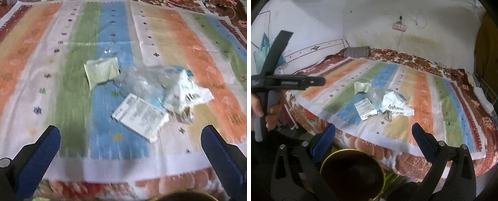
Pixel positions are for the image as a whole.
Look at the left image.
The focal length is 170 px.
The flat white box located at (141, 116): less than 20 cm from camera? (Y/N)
N
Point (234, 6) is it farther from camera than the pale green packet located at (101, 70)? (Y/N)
Y
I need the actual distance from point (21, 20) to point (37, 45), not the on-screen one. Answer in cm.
27.9 cm
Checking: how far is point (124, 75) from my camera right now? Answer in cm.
41.7 cm
